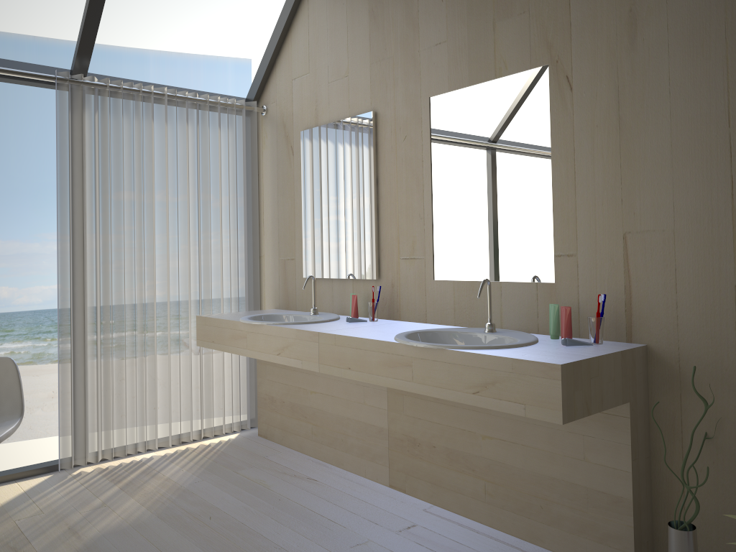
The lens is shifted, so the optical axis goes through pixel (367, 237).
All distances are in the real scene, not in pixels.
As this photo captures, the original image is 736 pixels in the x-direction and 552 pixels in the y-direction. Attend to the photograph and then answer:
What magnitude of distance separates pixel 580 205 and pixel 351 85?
1542 mm

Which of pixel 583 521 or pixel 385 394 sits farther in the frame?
pixel 385 394

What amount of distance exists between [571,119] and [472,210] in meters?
0.60

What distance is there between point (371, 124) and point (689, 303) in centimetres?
178

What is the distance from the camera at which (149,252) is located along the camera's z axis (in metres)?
3.62

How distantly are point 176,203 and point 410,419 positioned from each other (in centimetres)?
184

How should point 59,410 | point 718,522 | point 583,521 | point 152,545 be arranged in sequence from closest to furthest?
1. point 718,522
2. point 583,521
3. point 152,545
4. point 59,410

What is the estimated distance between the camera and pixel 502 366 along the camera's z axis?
6.65ft

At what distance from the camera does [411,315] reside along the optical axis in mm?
3099

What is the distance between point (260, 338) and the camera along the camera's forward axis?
3.15 meters

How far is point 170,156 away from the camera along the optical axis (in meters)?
3.72

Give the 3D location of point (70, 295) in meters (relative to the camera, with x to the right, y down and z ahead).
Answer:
(-1.55, 0.30, 3.31)

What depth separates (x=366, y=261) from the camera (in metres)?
3.32

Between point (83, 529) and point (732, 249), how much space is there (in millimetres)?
2670

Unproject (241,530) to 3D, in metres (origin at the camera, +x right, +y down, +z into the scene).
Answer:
(-0.52, 1.19, 2.59)

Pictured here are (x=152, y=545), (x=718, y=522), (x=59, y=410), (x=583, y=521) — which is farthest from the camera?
(x=59, y=410)

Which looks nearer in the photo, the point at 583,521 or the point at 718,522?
the point at 718,522

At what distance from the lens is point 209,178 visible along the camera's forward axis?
384cm

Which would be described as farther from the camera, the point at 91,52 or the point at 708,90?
the point at 91,52

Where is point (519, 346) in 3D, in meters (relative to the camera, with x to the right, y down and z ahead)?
(0.52, 0.38, 2.21)

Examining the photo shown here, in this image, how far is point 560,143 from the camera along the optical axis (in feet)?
8.11

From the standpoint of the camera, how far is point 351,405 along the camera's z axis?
3.24m

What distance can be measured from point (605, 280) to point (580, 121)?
60 cm
